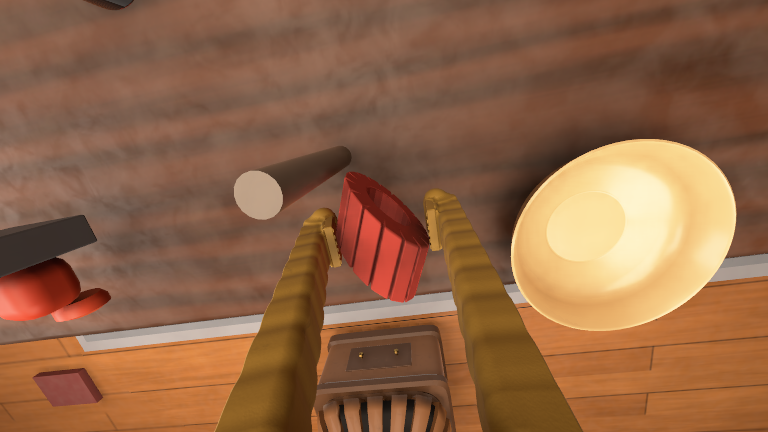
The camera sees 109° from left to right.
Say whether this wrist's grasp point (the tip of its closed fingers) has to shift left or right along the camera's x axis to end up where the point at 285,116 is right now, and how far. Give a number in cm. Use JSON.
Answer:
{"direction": "left", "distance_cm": 10.3}

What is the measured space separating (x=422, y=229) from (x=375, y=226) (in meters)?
0.070

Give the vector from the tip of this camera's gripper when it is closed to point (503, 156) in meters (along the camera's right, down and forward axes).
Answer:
(0.127, -0.068, 0.057)

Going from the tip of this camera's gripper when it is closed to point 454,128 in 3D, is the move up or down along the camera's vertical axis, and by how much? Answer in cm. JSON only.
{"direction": "up", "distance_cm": 9.6}

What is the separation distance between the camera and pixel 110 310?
39.1 cm

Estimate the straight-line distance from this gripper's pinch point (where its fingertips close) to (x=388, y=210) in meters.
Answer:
0.019

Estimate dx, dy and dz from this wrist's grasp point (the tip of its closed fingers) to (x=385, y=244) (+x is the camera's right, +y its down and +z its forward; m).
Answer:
(0.002, 0.011, -0.066)

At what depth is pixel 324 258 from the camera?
0.187m

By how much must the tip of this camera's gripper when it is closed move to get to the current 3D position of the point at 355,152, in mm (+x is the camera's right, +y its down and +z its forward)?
(-29, -75, 66)

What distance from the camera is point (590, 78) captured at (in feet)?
0.863

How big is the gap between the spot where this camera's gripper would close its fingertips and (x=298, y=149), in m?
0.140

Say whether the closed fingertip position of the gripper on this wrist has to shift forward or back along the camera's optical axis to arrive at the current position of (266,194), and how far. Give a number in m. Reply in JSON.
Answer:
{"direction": "back", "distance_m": 0.103}

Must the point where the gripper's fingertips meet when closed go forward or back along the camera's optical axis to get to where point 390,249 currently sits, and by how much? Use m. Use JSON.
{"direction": "back", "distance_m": 0.065}

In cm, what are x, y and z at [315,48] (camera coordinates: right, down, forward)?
(-6.7, -16.4, 27.2)

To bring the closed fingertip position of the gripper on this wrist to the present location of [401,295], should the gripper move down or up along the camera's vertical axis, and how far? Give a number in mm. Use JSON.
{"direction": "down", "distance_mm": 48}

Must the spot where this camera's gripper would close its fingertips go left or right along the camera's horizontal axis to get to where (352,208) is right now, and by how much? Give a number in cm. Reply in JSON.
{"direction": "left", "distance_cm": 1.9}

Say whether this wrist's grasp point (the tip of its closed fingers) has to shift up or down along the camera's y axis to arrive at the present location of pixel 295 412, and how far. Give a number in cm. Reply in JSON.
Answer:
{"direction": "down", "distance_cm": 4.9}

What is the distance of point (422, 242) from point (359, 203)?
0.054 meters

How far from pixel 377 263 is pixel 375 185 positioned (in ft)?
0.300

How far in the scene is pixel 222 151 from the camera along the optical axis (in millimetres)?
310
